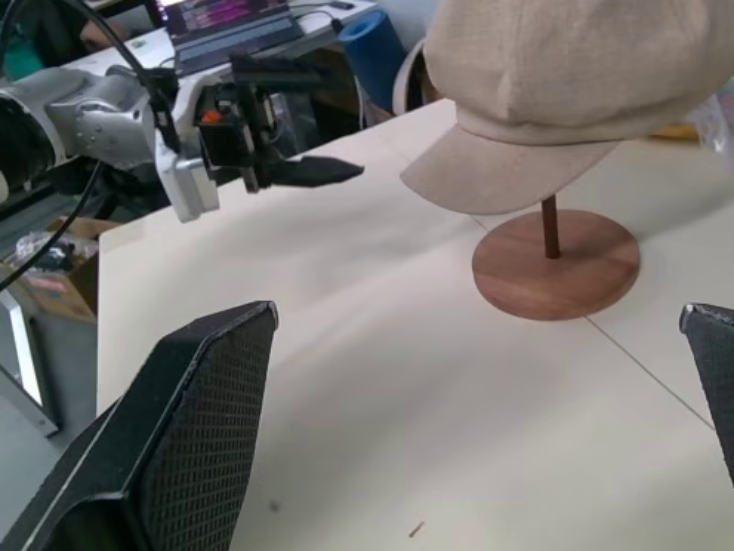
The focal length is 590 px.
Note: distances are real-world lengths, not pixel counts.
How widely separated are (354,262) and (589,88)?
0.961 ft

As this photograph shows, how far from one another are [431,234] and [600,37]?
10.99 inches

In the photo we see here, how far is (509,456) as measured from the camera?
0.358 m

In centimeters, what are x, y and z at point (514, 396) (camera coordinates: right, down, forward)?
(10.1, 8.2, 39.4)

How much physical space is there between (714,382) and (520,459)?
28.2 cm

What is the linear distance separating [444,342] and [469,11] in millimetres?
235

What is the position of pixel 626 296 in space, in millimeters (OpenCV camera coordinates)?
(201, 17, 441)

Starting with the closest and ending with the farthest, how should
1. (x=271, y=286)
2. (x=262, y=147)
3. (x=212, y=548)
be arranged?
(x=212, y=548) < (x=262, y=147) < (x=271, y=286)

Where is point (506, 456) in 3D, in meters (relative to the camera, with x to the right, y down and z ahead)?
(0.087, 0.112, 0.358)

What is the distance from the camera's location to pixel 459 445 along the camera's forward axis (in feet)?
1.225

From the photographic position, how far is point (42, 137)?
0.410 meters

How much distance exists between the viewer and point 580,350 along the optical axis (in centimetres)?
41.2

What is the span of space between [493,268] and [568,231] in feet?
0.259

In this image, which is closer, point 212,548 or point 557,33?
point 212,548

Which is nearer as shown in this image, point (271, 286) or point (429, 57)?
point (429, 57)

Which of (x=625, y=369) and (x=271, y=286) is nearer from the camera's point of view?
(x=625, y=369)

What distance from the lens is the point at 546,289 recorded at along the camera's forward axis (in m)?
0.460

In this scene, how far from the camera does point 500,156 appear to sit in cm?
37.3

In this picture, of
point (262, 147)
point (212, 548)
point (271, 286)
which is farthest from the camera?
point (271, 286)

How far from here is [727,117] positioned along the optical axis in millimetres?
537

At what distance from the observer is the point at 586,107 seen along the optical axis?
0.323 metres

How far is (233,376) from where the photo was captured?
0.268ft

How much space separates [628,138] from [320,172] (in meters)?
0.222
